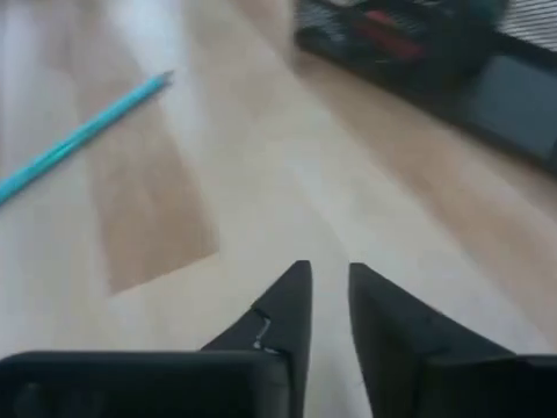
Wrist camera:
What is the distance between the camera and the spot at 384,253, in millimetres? ~154 mm
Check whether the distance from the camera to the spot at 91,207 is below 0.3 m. yes
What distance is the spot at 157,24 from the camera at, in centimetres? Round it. ~31 cm
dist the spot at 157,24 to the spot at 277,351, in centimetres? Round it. ~32 cm
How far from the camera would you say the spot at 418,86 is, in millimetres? ~217 mm
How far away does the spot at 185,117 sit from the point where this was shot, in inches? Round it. ~9 in
